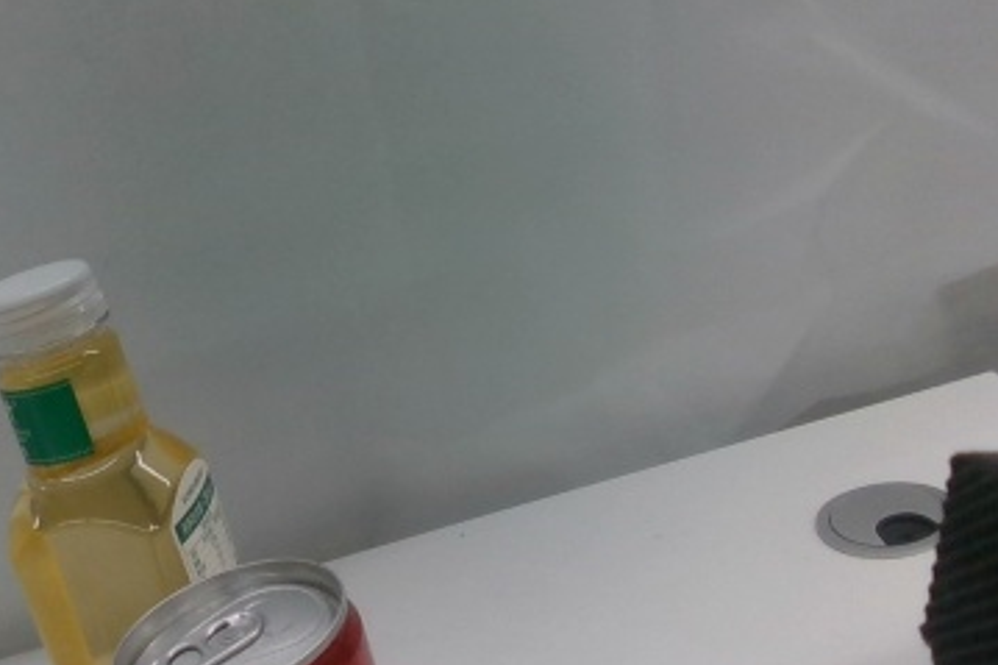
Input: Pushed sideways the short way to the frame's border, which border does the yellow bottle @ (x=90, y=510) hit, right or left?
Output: left
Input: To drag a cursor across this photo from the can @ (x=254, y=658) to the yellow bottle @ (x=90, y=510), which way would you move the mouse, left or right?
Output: left
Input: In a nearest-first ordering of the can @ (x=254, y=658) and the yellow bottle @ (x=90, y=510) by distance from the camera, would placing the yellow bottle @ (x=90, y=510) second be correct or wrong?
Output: correct
